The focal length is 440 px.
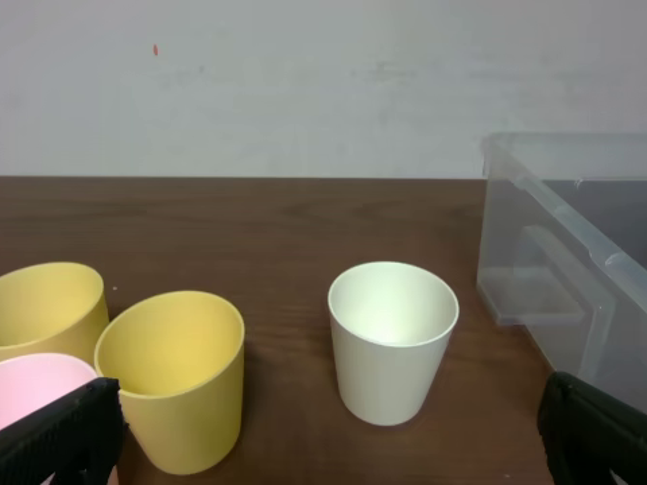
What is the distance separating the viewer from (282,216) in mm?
521

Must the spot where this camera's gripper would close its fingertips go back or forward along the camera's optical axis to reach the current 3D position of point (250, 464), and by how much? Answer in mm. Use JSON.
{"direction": "forward", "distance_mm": 160}

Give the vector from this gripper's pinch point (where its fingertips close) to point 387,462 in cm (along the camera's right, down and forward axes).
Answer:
(3.9, 9.6, 16.1)

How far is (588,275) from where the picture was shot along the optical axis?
0.25 meters

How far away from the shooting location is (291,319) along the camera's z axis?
365mm

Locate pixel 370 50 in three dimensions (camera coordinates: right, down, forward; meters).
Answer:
(0.056, -0.233, 0.530)

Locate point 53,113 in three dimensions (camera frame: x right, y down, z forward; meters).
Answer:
(-0.364, -0.173, 0.583)

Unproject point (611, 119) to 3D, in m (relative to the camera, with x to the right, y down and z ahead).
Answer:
(0.374, -0.160, 0.565)

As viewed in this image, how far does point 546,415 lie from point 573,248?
0.21 meters

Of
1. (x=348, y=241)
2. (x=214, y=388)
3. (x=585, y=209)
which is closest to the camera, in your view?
(x=214, y=388)

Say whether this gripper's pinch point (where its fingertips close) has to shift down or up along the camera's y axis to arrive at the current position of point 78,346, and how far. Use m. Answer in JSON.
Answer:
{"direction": "down", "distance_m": 0.025}

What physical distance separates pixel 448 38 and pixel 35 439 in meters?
0.56

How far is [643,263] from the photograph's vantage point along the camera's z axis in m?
0.41

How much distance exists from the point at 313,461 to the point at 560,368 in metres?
0.18

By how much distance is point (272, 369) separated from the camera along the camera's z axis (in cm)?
31.8

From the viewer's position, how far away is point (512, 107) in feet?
1.84

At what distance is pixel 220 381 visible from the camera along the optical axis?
214mm

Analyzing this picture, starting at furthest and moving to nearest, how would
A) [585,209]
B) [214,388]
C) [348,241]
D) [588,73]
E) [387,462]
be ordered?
[588,73] → [348,241] → [585,209] → [387,462] → [214,388]

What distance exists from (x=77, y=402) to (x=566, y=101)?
0.63m

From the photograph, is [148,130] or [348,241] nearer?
[348,241]

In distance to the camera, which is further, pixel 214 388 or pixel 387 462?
pixel 387 462

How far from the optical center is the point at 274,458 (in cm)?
25.8

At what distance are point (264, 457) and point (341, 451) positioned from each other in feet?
0.15

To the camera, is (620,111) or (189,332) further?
(620,111)

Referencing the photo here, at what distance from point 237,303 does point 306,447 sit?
0.498 feet

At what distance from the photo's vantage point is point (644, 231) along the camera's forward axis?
0.39 metres

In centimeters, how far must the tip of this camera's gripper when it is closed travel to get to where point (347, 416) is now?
20.5
